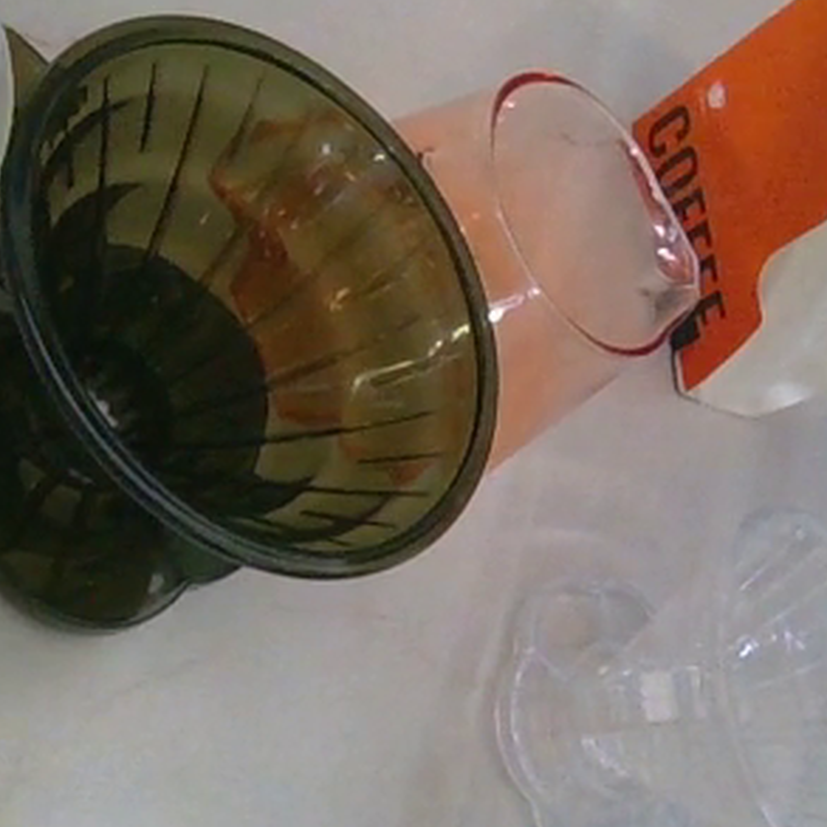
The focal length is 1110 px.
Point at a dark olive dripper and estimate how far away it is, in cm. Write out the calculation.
Location: (213, 357)
Edges: (154, 611), (287, 51)
Apparent size = sqrt((287 - 154)**2 + (611 - 51)**2) = 576 px
Actual size ~ 12.2 cm
Distance = focal length * actual size / apparent size = 1110 * 12.2 / 576 = 23.5 cm
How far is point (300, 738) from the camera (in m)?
0.28
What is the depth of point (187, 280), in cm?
24.3
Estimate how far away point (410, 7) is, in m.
0.39
